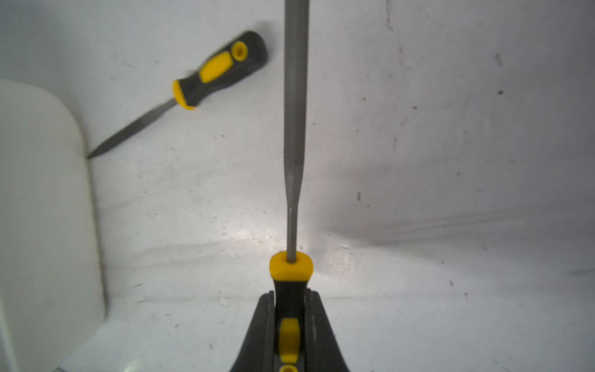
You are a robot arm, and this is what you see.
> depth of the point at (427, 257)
10.5 cm
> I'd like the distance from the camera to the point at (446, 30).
8.4 cm
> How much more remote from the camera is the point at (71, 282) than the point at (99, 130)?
2.5 cm
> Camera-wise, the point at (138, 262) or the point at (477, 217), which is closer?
The point at (477, 217)
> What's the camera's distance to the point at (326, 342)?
6.4 cm
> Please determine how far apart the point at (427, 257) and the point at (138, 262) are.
17.8 cm
